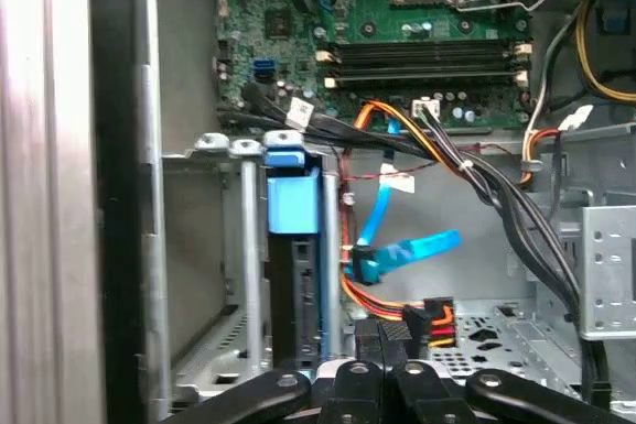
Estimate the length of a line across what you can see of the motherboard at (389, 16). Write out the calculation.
Actual size ~ 24.2 cm
Endpoints: (219, 15), (530, 18)
Apparent size = sqrt((530 - 219)**2 + (18 - 15)**2) = 311 px
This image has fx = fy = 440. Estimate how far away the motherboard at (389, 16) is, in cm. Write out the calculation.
Distance = focal length * actual size / apparent size = 440 * 24.2 / 311 = 34.2 cm
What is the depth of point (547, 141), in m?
0.30
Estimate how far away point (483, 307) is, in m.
0.36
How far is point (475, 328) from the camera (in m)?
0.32
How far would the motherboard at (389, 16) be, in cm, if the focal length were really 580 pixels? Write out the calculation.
Distance = focal length * actual size / apparent size = 580 * 24.2 / 311 = 45.1 cm
